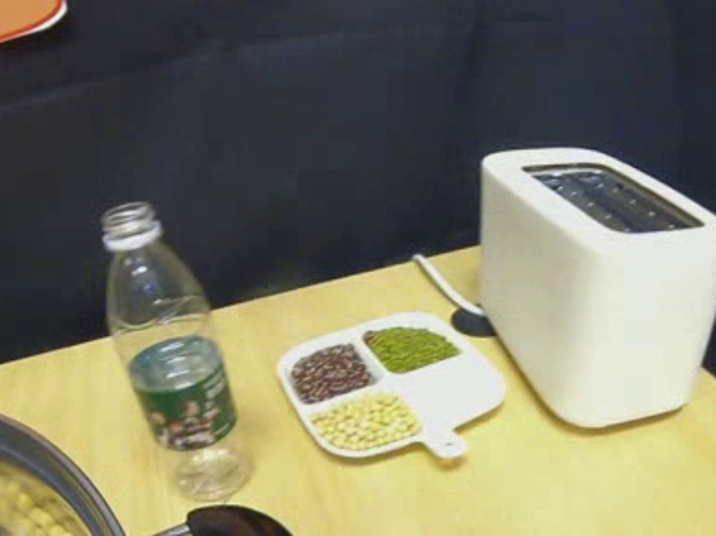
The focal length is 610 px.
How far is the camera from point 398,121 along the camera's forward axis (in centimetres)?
63.6

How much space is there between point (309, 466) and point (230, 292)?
31.2 centimetres

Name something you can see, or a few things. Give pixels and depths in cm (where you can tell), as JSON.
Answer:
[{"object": "white toaster", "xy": [602, 283], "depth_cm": 33.9}, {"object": "water bottle", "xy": [172, 355]}]

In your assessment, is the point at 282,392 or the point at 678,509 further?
the point at 282,392

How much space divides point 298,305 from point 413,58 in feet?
1.082

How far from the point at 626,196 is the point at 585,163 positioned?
0.077 m

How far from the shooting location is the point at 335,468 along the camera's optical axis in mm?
385

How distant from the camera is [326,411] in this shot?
1.365ft

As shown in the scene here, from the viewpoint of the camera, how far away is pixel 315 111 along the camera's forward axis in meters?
0.601

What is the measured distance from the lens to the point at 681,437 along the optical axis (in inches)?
14.91

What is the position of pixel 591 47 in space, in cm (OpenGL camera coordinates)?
(31.3, 32.3, -67.1)

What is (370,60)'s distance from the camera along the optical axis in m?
0.597

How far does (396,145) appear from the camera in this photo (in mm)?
648

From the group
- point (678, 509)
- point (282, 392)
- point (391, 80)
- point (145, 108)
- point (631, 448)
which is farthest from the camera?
point (391, 80)

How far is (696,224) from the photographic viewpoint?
14.30 inches

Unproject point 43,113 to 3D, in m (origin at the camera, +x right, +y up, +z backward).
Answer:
(-0.292, 0.182, -0.500)

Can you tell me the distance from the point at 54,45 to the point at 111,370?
0.367 meters

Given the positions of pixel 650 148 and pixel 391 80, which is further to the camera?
pixel 650 148
